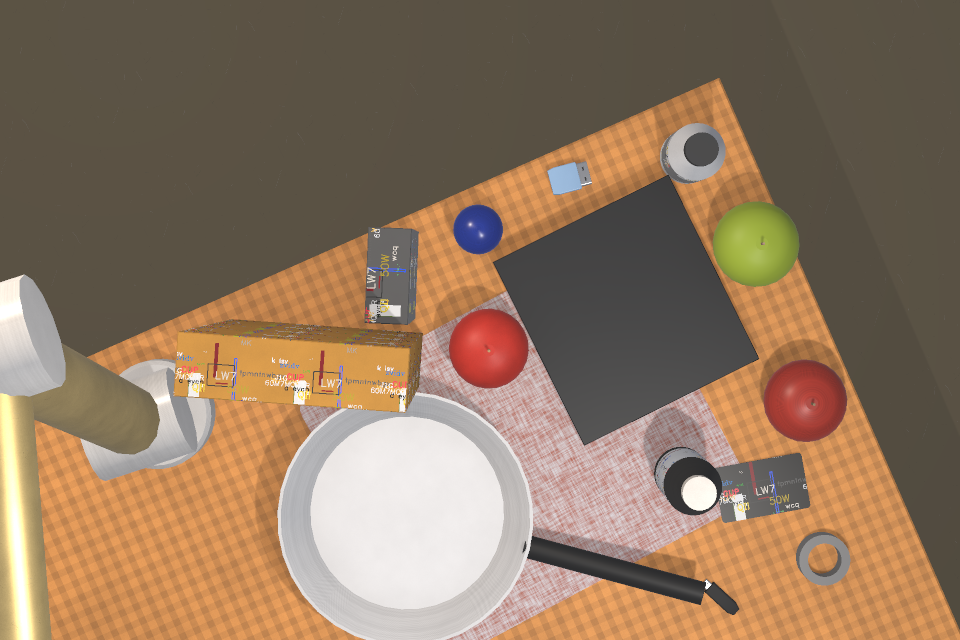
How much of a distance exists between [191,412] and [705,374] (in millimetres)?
486

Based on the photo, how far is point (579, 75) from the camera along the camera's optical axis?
104.10 inches

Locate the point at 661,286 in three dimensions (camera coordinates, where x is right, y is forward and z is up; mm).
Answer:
(171, 1702, 32)

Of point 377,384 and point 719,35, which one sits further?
point 719,35

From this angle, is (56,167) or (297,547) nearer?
(297,547)

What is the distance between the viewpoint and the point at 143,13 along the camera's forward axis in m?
2.642

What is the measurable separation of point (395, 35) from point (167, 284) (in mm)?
496

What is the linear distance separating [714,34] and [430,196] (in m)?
0.479

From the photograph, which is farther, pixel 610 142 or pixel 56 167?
pixel 56 167

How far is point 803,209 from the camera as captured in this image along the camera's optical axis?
2.650 m

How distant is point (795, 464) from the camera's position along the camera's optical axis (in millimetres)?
1732

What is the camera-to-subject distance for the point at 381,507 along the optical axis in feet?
5.678

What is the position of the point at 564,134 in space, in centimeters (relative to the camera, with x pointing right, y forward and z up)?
(12.4, 264.7, 27.2)

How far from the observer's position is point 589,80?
264.4cm

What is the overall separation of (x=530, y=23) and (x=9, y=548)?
5.248 feet

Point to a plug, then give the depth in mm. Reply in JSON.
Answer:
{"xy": [721, 597], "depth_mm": 1730}

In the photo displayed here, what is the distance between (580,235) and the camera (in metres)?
1.701

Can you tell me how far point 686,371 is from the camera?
1.705m
